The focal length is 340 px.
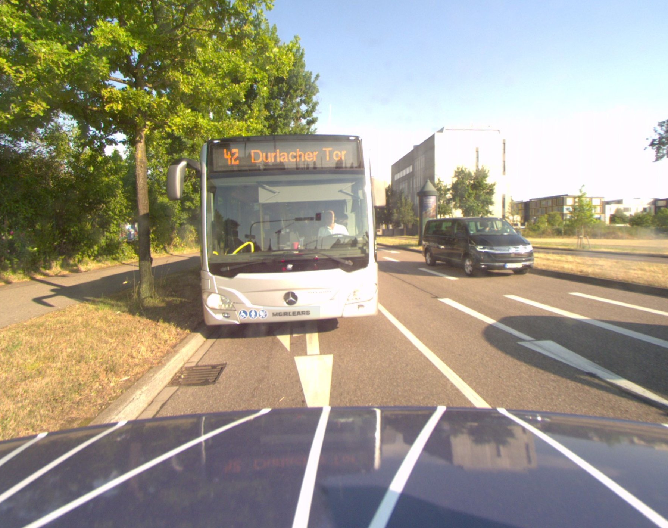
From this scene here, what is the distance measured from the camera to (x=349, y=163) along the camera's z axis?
15.6ft

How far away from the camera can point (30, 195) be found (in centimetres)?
1020

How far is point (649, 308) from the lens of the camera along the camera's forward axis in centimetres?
690

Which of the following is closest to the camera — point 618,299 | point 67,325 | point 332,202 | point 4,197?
point 332,202

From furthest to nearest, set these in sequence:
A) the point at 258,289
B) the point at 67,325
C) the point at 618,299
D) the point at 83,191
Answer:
1. the point at 83,191
2. the point at 618,299
3. the point at 67,325
4. the point at 258,289

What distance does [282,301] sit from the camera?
4.55 m

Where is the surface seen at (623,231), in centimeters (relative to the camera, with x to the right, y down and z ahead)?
(4972, -573, 5905)

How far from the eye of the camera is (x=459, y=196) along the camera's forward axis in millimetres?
45656

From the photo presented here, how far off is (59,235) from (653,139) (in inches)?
1184

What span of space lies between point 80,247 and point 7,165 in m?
3.45

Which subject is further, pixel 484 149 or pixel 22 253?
pixel 484 149

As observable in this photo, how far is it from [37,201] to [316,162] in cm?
1046

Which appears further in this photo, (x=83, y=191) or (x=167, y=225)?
(x=167, y=225)

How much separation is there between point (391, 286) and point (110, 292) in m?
7.47

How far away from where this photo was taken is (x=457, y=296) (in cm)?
842

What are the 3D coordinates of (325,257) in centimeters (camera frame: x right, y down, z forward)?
(-12, -10, 484)

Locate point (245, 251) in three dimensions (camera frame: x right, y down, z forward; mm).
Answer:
(-1767, -258, 6769)

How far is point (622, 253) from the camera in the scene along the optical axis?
23510 millimetres

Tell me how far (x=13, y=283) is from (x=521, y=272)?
14.5 metres

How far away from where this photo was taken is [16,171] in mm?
9352

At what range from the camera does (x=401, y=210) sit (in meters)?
75.5

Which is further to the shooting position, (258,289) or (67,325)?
(67,325)

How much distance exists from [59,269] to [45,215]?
72.7 inches
